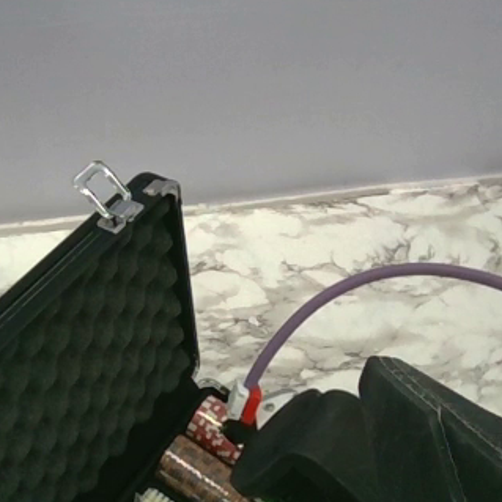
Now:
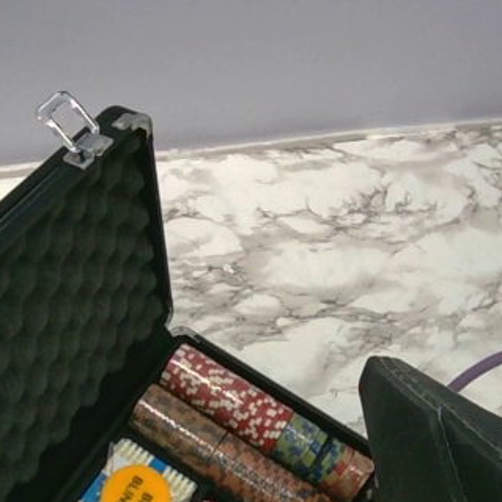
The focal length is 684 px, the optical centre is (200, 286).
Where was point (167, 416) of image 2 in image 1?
[193, 466]
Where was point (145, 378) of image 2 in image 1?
[172, 429]
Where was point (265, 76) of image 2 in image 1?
[290, 135]
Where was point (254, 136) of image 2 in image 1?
[280, 190]
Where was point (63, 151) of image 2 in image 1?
[97, 217]
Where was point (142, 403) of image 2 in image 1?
[169, 454]
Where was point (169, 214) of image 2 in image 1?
[196, 268]
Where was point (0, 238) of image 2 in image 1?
[37, 299]
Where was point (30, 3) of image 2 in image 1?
[68, 72]
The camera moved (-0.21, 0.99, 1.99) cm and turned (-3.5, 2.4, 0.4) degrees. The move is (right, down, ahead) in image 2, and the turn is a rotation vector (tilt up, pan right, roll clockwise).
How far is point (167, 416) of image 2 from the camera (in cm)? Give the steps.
In image 1: (193, 466)
Lens distortion: small
Without the rotation = (193, 466) rotated by (3.5, -2.4, -0.4) degrees = (166, 422)
Shift in y = 422 - 416 = 6 px, too small to triangulate
Estimated depth ~ 51.0 cm
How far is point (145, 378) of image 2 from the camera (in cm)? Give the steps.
In image 1: (172, 429)
Lens distortion: small
Without the rotation = (172, 429) rotated by (3.5, -2.4, -0.4) degrees = (145, 386)
Shift in y = 386 - 378 = 8 px, too small to triangulate
Estimated depth ~ 53.3 cm
